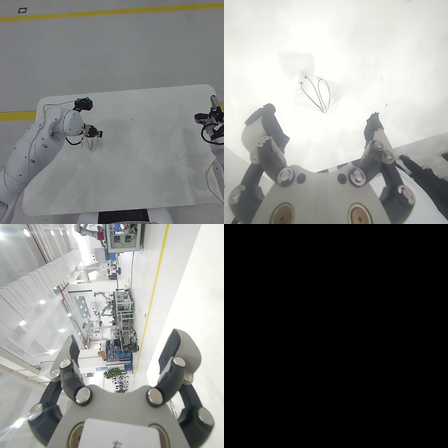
Input: When you look at this picture and think about how far things are from the camera, which would you say is nearer, the surface at [402, 106] or the surface at [311, 13]?
A: the surface at [311, 13] B: the surface at [402, 106]
Output: A
Input: From the camera's point of view, which is nearer: the surface at [388, 38] or the surface at [227, 30]?
A: the surface at [388, 38] B: the surface at [227, 30]
Output: B
Input: The surface at [231, 187] closer than the surface at [286, 20]?
A: No B: Yes
Output: A
Input: Guess how far the surface at [297, 54] is from the lens.
A: 18 cm B: 27 cm C: 41 cm D: 62 cm
Output: A
Input: what is distance between the surface at [231, 187] and the surface at [311, 13]
A: 521 cm B: 241 cm
Output: B
Input: Between the surface at [388, 38] and the surface at [286, 20], how far is it?
A: 10 cm B: 20 cm
Output: B
Input: Distance from the surface at [402, 106] to the surface at [227, 30]?
A: 80 cm B: 44 cm C: 13 cm D: 24 cm
Output: B
